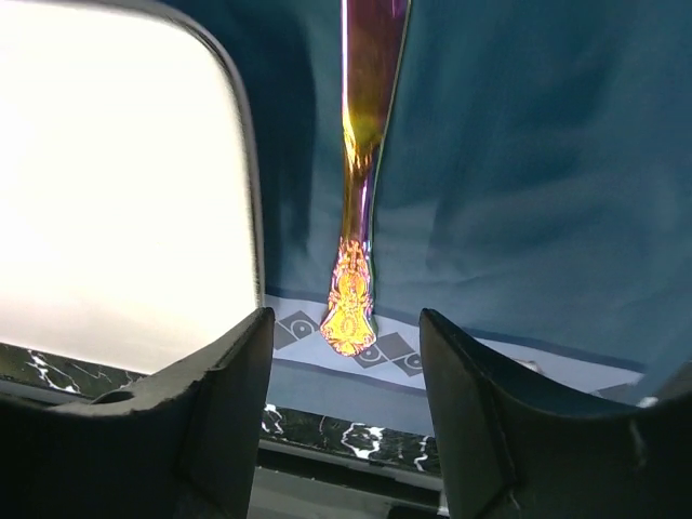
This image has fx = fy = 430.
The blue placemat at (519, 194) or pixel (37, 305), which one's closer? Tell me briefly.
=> The blue placemat at (519, 194) is the nearer one.
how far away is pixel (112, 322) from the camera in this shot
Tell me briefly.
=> Close to 20.1 cm.
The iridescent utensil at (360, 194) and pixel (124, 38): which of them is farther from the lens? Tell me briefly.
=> That would be the iridescent utensil at (360, 194).
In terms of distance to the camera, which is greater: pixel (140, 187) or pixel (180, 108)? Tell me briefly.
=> The more distant is pixel (140, 187).
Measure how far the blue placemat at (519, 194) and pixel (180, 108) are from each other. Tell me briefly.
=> It comes to 11.5 cm.
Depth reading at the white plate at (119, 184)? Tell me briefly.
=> Looks like 16.3 cm.
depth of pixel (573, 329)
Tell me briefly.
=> Close to 17.5 cm.
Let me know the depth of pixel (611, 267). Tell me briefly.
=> 15.5 cm or so.
